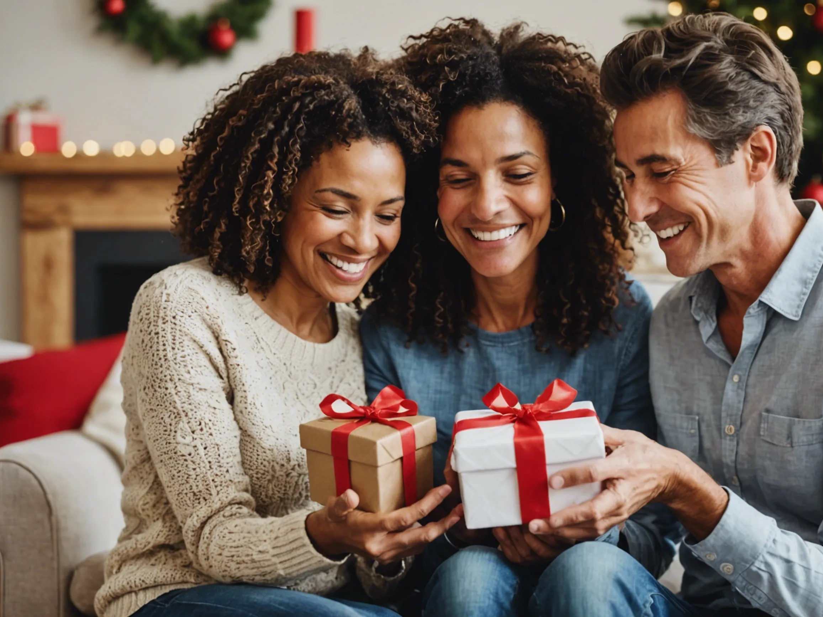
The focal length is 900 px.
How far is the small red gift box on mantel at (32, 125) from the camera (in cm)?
392.6
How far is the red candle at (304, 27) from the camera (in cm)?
268.0
